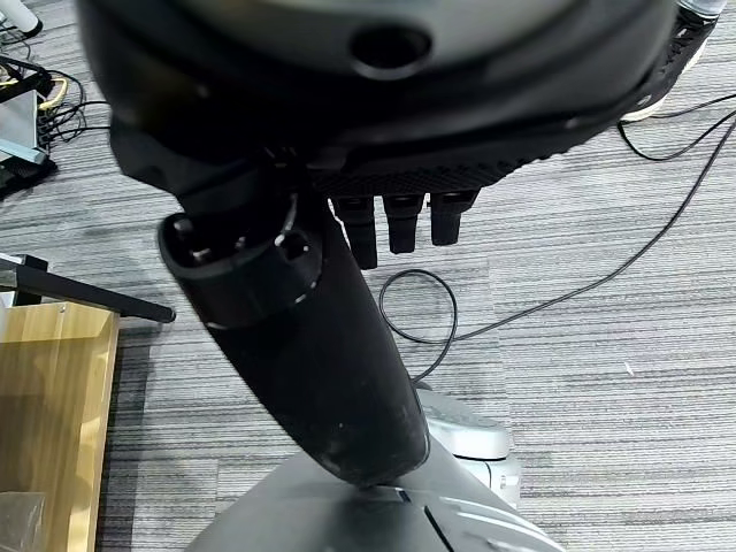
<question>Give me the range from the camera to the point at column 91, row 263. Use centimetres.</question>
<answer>About 72.9 centimetres.</answer>
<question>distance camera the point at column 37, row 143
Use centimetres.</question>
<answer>I'd say 79.4 centimetres.</answer>
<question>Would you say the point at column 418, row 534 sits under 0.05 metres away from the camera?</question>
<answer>No.</answer>
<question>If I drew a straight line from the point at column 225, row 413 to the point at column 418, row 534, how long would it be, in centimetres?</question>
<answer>Roughly 58.2 centimetres in a straight line.</answer>
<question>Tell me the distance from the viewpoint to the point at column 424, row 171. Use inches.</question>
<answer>Roughly 2.6 inches.</answer>
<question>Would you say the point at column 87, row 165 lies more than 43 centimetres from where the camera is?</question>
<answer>Yes.</answer>
